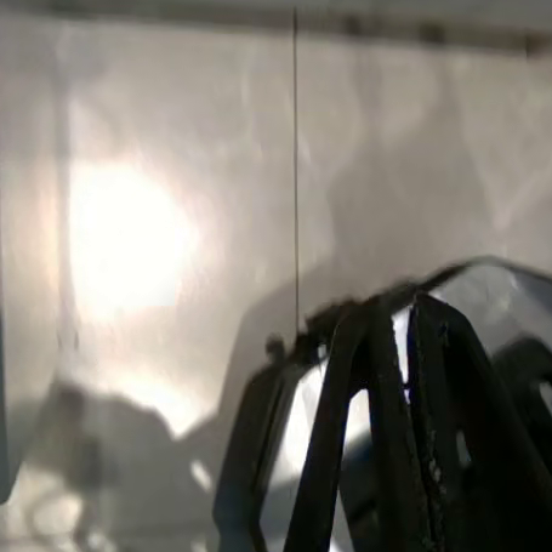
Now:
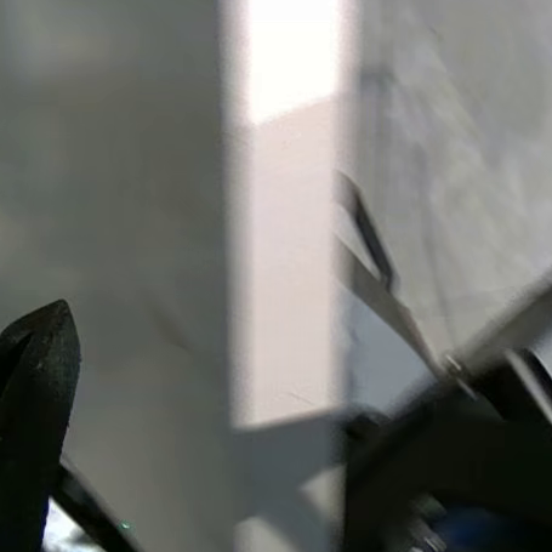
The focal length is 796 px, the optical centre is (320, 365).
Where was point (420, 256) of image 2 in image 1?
out of view
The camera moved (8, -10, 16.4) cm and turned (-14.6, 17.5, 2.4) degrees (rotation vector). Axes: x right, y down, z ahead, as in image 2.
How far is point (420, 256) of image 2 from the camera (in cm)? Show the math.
In image 1: out of view, so can't triangulate
Depth ≈ 118.5 cm
